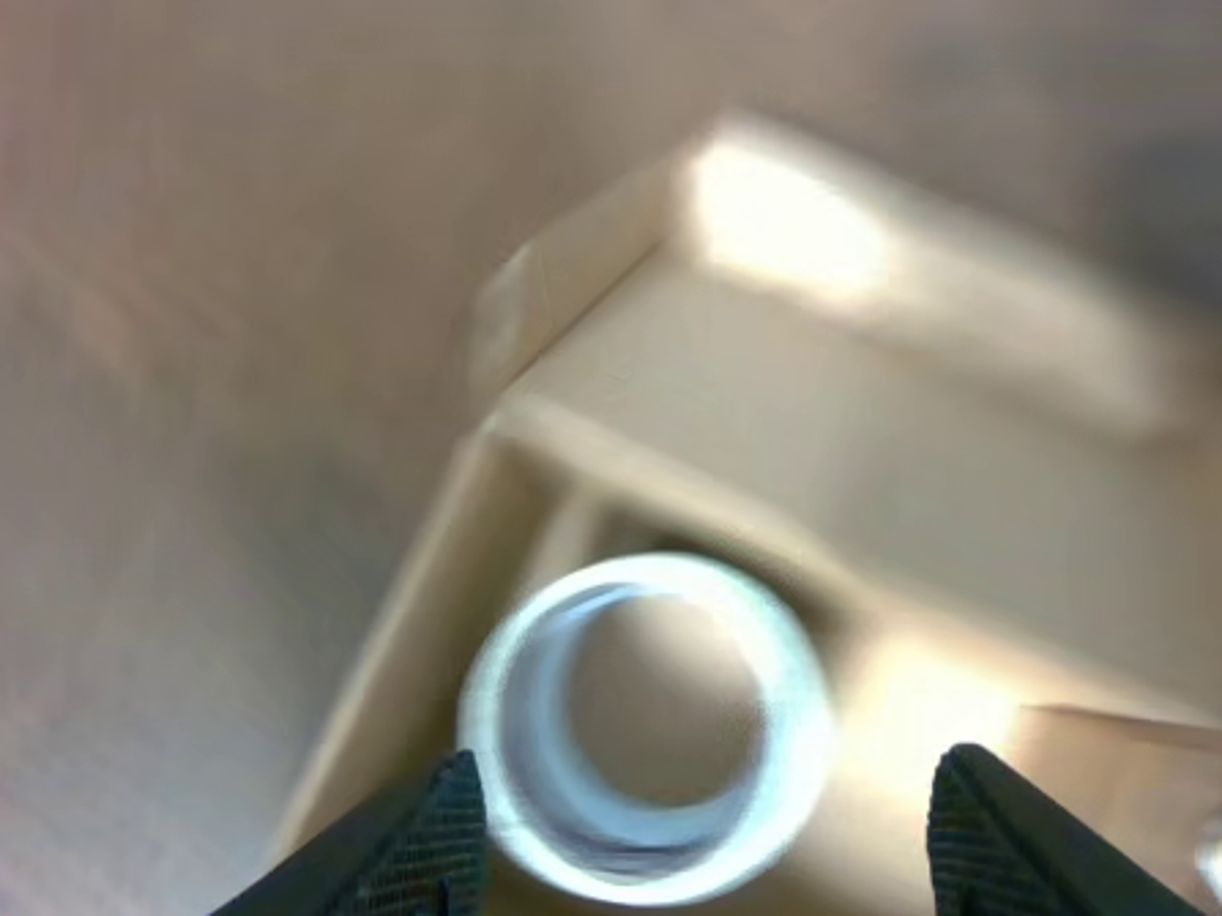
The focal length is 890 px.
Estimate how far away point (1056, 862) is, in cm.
6.5
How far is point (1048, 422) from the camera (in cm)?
31.3
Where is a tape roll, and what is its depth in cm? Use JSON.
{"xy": [632, 851], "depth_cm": 25.9}
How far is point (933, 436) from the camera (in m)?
0.282
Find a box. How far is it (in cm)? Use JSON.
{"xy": [818, 386], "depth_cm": 28.4}
